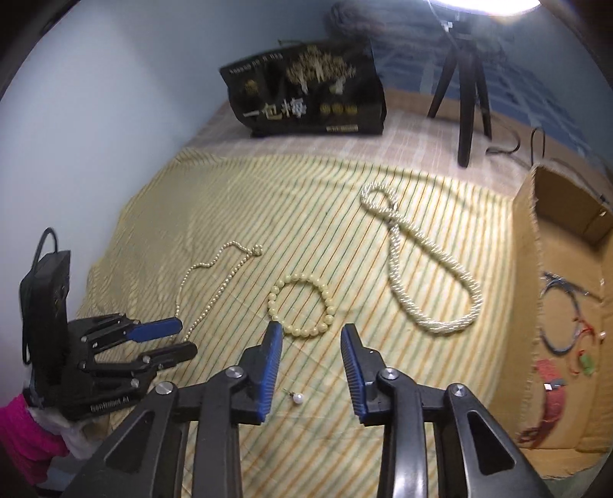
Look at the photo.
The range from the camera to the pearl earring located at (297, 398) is 16.4 cm.
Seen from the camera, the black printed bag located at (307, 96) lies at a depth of 27.2 cm.
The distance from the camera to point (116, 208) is 36.1 cm.
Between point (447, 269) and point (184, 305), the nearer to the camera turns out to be point (447, 269).
